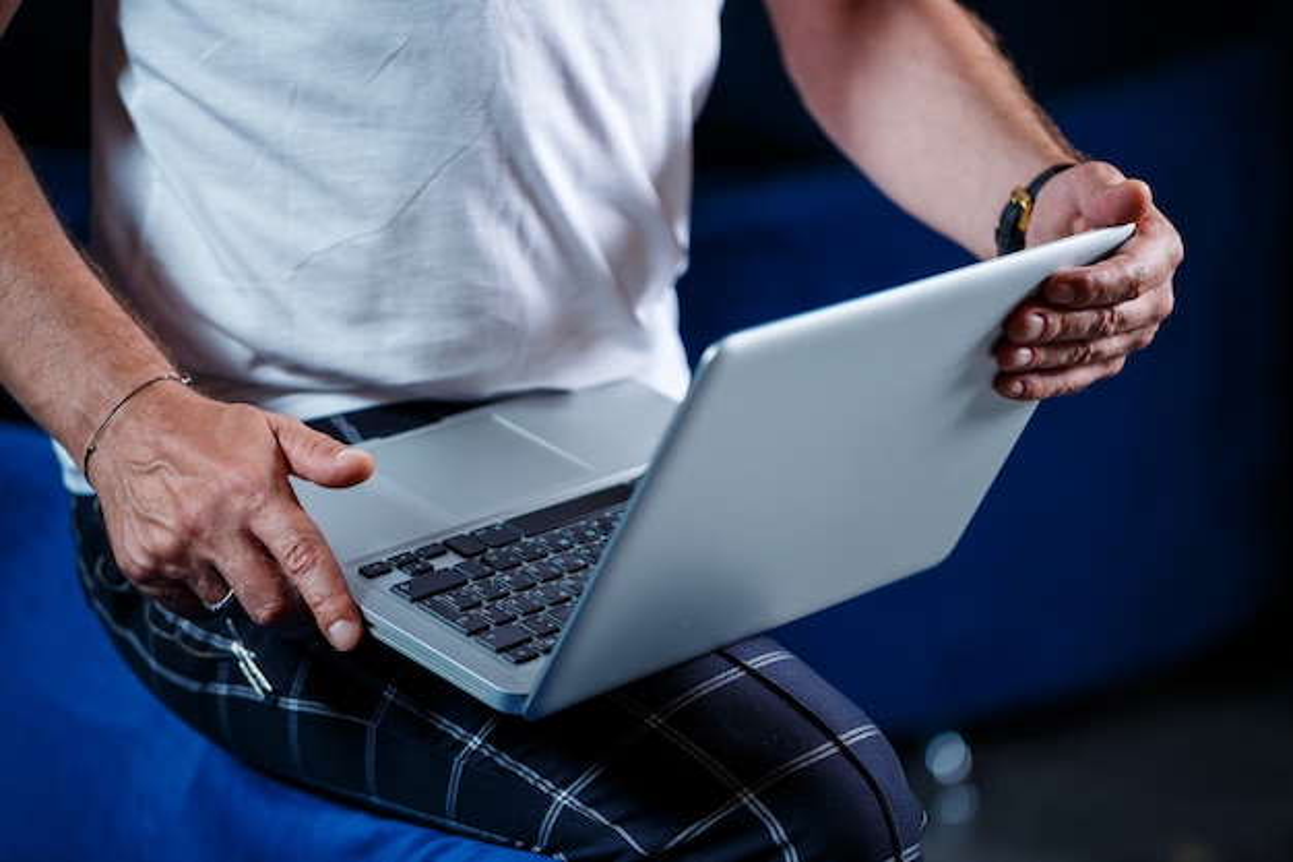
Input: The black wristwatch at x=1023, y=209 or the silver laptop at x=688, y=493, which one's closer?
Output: the silver laptop
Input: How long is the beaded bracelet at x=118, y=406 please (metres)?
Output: about 0.063 m
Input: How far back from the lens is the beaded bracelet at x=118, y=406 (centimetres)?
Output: about 135.1 cm
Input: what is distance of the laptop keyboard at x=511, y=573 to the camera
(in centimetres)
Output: about 136.3 cm
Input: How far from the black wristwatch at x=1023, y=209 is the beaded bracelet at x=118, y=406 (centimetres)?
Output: about 51.0 cm
